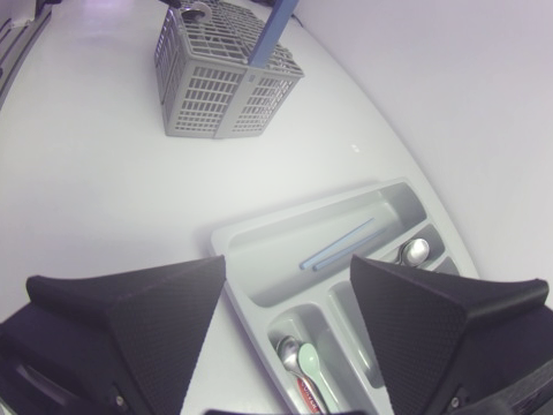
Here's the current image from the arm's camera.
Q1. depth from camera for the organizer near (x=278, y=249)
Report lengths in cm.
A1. The camera is 28.8 cm from the organizer near (x=278, y=249).

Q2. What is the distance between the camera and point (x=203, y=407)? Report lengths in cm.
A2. About 16.7 cm.

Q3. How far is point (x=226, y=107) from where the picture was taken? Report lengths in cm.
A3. It's roughly 28.2 cm from the lens.

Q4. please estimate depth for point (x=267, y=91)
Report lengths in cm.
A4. Maybe 28.8 cm.

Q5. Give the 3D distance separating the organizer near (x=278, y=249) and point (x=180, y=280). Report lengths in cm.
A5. About 22.0 cm, straight-line.

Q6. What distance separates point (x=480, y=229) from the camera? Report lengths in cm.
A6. Approximately 52.7 cm.

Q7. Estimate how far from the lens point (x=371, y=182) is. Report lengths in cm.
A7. It's roughly 46.2 cm from the lens.

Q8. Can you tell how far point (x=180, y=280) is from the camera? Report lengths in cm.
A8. Close to 7.2 cm.

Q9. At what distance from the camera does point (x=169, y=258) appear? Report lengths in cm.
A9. Close to 22.7 cm.

